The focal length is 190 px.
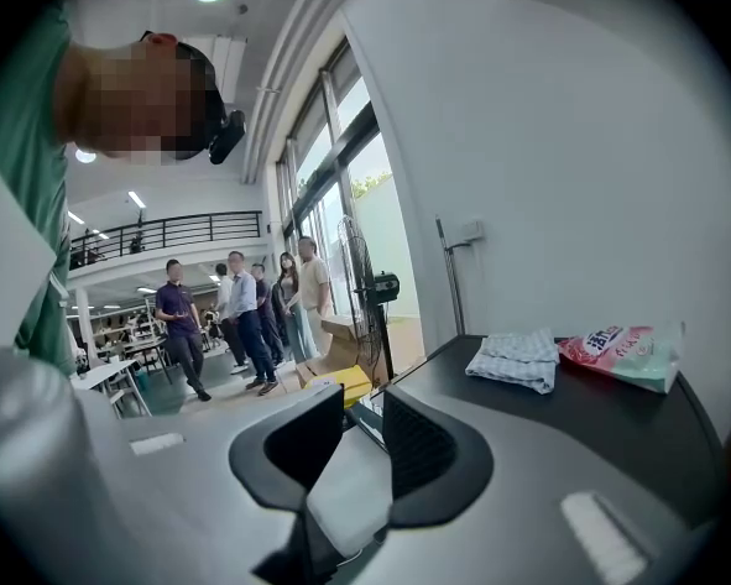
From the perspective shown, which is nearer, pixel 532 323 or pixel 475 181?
pixel 532 323

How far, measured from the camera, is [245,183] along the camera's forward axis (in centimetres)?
396.1

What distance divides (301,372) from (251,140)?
446.7cm

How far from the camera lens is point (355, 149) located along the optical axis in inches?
64.69

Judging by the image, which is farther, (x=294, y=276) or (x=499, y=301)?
(x=294, y=276)

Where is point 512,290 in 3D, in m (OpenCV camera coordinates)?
(0.602, -0.011, 0.652)

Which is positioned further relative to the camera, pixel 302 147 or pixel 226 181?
pixel 226 181

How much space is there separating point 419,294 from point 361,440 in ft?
2.717

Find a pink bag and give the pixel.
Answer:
[619,346]

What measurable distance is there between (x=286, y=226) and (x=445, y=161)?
344.1 centimetres

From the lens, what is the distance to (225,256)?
3798mm

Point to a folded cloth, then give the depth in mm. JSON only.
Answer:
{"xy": [515, 359], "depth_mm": 313}

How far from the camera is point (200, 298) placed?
3.768 m

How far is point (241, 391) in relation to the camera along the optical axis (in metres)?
1.947

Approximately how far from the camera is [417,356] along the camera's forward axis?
1.537 meters

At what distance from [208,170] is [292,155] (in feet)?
8.402

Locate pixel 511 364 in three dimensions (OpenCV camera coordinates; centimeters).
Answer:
(29.1, 14.2, 30.4)

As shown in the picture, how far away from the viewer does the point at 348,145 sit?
1.610 metres

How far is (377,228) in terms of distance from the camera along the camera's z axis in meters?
1.652
